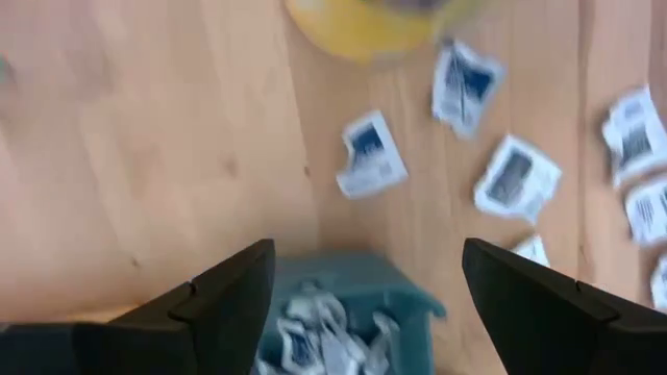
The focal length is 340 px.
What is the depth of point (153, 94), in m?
0.21
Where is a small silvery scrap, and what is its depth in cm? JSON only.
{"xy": [633, 130], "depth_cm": 22.5}
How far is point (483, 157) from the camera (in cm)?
22.7
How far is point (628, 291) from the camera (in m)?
0.26
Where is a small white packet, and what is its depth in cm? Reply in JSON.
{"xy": [515, 188], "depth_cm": 22.9}
